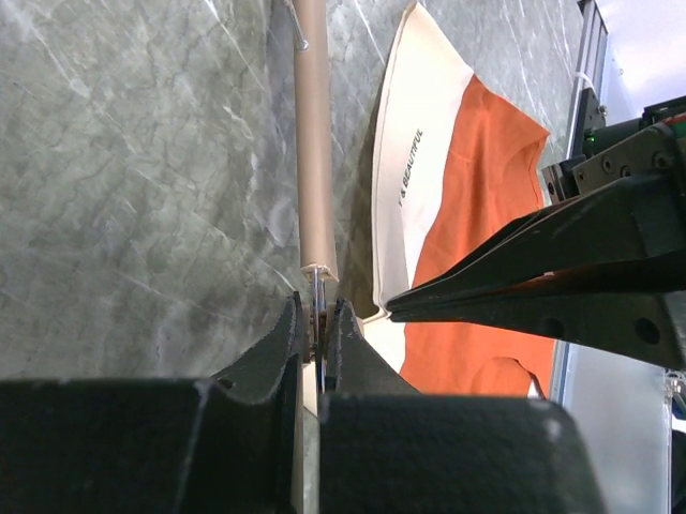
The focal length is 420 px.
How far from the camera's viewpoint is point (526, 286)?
0.15m

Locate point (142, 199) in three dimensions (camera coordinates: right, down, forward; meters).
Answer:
(-0.079, -0.024, 0.166)

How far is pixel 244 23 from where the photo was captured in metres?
0.21

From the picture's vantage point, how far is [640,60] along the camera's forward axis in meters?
0.69

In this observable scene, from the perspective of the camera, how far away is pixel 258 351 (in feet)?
0.31

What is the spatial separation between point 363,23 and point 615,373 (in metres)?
0.54

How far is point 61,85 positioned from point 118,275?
0.07 m

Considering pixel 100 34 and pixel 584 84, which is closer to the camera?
pixel 100 34

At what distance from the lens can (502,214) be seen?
370 millimetres

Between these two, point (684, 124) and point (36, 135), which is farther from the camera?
point (36, 135)

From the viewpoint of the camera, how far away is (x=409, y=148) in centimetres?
28.5

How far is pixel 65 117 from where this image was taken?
0.493 ft

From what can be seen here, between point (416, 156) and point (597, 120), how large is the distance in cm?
41.9

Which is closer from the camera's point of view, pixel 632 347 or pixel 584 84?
pixel 632 347

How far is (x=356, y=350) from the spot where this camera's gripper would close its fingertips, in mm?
54

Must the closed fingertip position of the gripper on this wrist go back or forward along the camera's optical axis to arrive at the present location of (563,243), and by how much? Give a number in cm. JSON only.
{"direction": "back", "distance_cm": 2.2}

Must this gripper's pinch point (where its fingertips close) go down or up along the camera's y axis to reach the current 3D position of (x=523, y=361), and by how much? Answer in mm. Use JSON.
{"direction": "down", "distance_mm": 71}

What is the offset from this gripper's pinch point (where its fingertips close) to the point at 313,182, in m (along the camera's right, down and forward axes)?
(-0.005, -0.047, 0.011)

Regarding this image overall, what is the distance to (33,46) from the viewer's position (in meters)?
0.15

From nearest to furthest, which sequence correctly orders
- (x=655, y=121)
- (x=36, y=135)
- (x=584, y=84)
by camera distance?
(x=36, y=135)
(x=655, y=121)
(x=584, y=84)

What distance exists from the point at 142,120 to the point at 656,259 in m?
0.19

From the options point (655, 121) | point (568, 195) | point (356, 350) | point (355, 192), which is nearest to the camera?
point (356, 350)

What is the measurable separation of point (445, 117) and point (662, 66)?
24.70 inches

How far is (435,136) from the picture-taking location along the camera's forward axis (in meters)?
0.30

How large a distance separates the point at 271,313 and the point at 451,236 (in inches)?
6.26

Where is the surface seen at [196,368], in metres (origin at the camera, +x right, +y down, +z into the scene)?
(-0.061, 0.046, 0.175)

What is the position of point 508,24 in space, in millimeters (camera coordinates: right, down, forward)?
(169, -238, 419)
